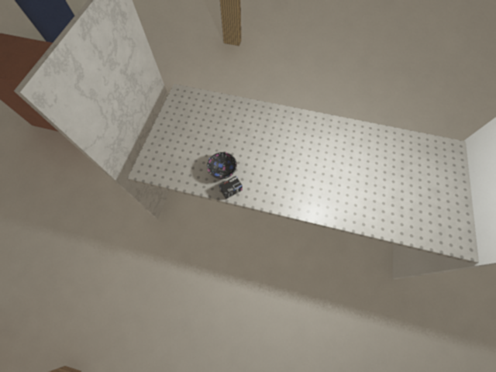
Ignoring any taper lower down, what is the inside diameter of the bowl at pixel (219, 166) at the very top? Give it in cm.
~13.2 centimeters

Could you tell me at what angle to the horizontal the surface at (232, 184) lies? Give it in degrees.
~1°

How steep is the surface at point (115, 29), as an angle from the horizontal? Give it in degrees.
~90°

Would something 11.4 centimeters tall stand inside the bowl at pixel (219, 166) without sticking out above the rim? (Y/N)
N

